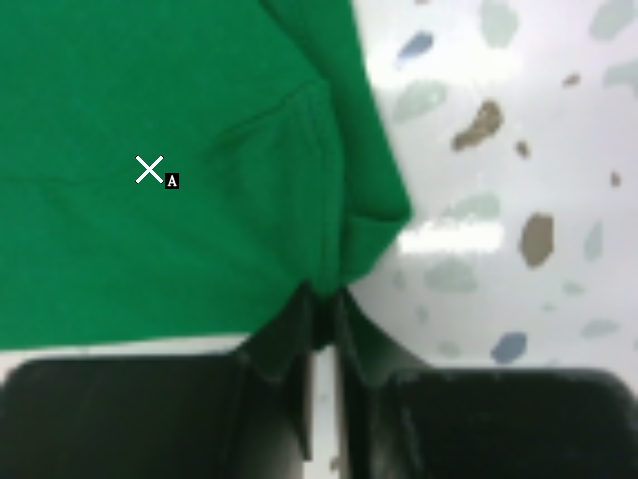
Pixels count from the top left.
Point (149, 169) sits 77 mm from the gripper's fingertips.
